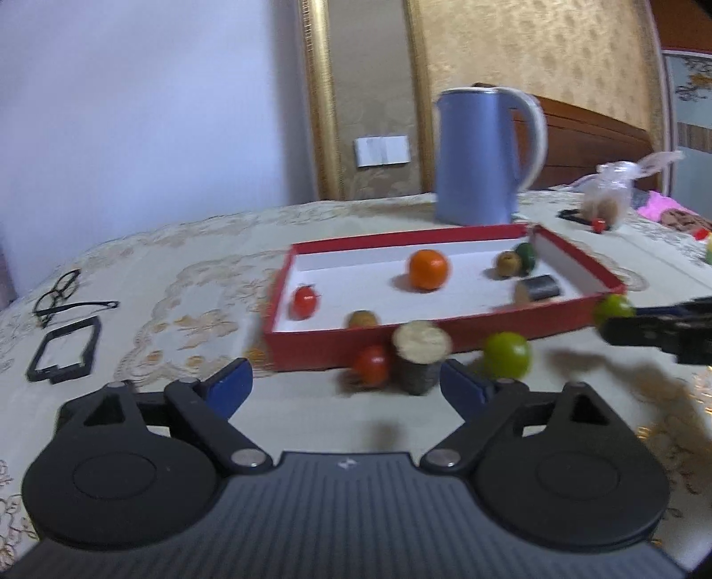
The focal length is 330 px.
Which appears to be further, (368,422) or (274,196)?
(274,196)

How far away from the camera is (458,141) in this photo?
474 millimetres

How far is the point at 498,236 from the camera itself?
0.39 meters

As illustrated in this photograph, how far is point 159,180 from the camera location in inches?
34.77

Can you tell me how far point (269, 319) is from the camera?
24.0 cm

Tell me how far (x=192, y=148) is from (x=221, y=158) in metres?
0.10

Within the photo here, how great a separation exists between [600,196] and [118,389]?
2.130ft

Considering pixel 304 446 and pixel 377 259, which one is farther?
pixel 377 259

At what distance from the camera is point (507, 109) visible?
1.414ft

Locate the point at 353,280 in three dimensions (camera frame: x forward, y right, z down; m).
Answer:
(0.355, 0.008, -0.001)

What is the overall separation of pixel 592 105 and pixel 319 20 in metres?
1.52

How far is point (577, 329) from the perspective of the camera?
0.23 m

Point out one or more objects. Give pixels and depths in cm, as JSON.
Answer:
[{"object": "loose red tomato", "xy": [373, 365], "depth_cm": 20.3}]

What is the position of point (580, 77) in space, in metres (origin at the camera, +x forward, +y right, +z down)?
(1.163, 1.238, -1.077)

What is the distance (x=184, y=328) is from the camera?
29.4 cm

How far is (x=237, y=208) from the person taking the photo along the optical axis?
99.8cm

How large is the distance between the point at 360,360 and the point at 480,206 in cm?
39.1

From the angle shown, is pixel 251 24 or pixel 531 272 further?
pixel 251 24
